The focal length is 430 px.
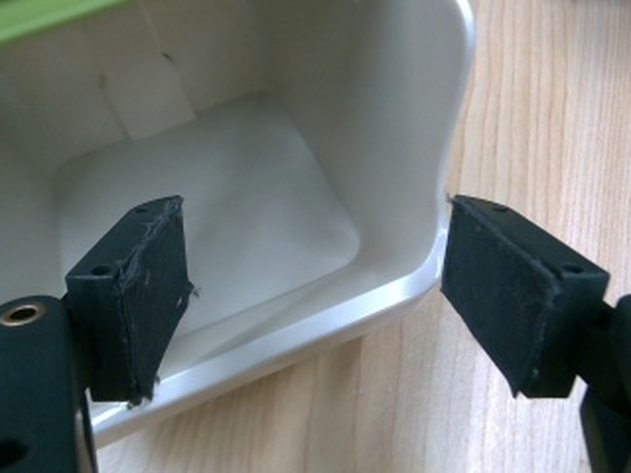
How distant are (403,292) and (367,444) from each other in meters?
0.07

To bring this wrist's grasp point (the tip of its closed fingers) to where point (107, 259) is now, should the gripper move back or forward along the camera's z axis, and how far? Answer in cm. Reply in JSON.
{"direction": "back", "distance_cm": 3.4}

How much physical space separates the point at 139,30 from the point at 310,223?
0.365 ft

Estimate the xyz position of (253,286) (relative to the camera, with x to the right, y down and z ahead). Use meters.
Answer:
(-0.026, 0.021, 0.179)

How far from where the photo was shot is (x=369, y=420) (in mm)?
155

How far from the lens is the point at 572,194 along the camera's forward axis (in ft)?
0.65

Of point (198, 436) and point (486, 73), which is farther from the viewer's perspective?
point (486, 73)

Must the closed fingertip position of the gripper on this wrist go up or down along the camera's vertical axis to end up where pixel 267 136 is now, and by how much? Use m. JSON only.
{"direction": "up", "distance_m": 0.046}

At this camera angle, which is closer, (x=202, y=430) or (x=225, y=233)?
(x=202, y=430)

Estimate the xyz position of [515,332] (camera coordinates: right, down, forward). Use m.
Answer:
(0.036, 0.017, 0.080)

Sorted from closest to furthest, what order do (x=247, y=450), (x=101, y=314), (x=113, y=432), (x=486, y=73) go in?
(x=101, y=314)
(x=113, y=432)
(x=247, y=450)
(x=486, y=73)

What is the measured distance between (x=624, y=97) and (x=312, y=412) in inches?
8.55

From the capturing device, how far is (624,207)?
0.633ft

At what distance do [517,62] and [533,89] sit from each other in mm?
23

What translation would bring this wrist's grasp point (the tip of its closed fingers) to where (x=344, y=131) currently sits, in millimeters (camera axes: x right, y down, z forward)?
(13, -37, 62)

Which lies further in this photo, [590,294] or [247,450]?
[247,450]

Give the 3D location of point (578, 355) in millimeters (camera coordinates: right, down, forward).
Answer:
(44, 20, 74)

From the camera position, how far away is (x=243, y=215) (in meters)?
0.20

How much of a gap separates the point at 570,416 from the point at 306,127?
156 mm

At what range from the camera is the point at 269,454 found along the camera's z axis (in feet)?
0.49

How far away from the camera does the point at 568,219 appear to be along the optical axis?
7.55 inches

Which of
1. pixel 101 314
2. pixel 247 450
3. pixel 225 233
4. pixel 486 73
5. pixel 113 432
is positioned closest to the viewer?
pixel 101 314

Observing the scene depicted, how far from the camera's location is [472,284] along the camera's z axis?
0.311 feet

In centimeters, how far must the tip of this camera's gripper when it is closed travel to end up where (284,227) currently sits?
8.5

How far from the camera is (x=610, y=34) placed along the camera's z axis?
0.817 feet

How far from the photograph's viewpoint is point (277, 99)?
0.23m

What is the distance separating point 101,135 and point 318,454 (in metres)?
0.18
